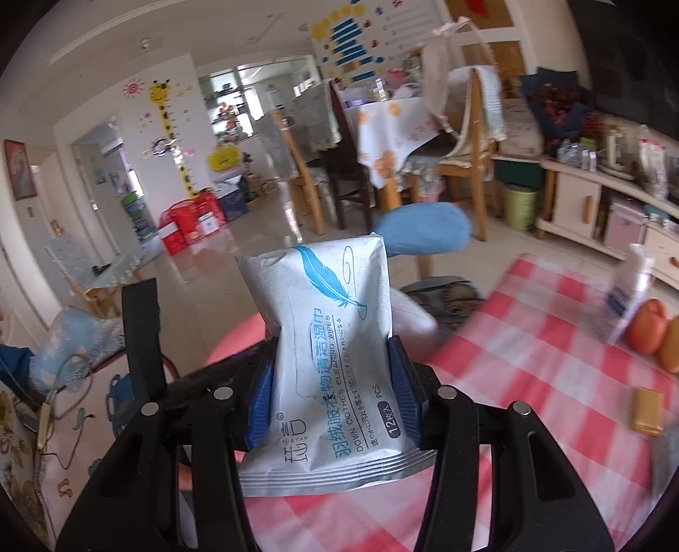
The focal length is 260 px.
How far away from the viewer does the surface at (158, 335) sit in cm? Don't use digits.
Fourteen centimetres
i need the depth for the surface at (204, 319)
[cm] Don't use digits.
One hundred thirty-four centimetres
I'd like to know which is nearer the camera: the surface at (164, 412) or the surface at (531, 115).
The surface at (164, 412)
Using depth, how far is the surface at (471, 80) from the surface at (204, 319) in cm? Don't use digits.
One hundred eighty-one centimetres
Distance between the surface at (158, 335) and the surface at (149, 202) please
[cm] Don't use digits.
Three hundred thirteen centimetres
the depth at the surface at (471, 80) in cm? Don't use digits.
Seventy-six centimetres
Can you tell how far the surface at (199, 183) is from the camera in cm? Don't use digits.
Two hundred sixty-five centimetres
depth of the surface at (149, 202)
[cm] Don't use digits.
Two hundred thirty-five centimetres
